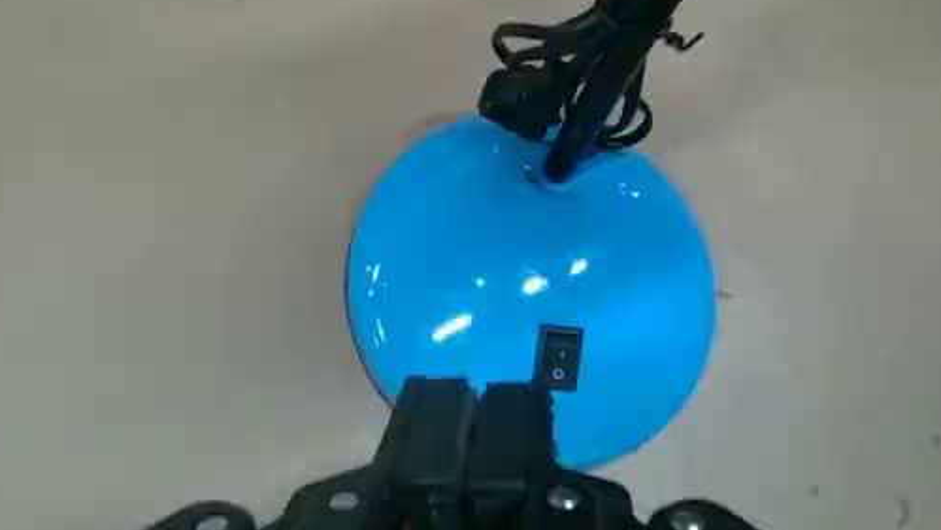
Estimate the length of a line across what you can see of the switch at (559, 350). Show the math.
Actual size ≈ 2.0 cm
Endpoints: (556, 389), (562, 327)
Apparent size = √((562 - 556)² + (389 - 327)²) = 62 px
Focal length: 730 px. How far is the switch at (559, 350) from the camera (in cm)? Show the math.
Distance from the camera = focal length · actual size / apparent size = 730 · 2.0 / 62 = 23.5 cm
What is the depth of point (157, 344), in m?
0.24
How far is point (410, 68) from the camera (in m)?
0.31
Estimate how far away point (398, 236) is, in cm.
26.4
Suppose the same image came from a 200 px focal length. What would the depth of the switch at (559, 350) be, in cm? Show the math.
Distance from the camera = focal length · actual size / apparent size = 200 · 2.0 / 62 = 6.5 cm
